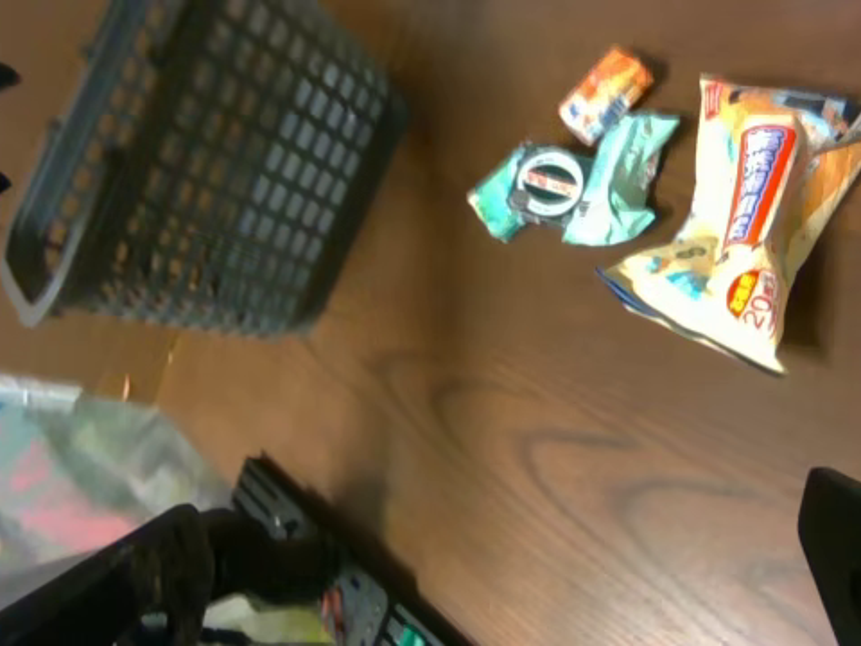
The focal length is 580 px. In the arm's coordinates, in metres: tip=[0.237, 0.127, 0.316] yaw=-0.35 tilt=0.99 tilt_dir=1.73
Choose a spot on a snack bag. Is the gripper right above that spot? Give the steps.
Snack bag: at (786, 140)
Spot straight below the gripper: (820, 556)
Offset right in the picture: about 0.036 m (measured in the arm's xy plane; from this camera angle, the point appears left of the landing spot)
Offset up in the picture: about 0.233 m
Picture right, in the arm's axes = (cos(yaw), sin(yaw)) = (cos(-0.35), sin(-0.35)) = (0.939, -0.343)
Picture up, in the arm's axes = (-sin(yaw), cos(yaw)) = (0.343, 0.939)
Move = offset right * picture right + offset up * picture up = 0.036 * (0.939, -0.343) + 0.233 * (0.343, 0.939) = (0.114, 0.206) m
Goal = tip + move = (0.237, 0.127) + (0.114, 0.206) = (0.351, 0.333) m
Length of the move = sqrt(0.114^2 + 0.206^2) = 0.235 m
Lined up (within 0.02 m)? 0.235 >= 0.02, so no
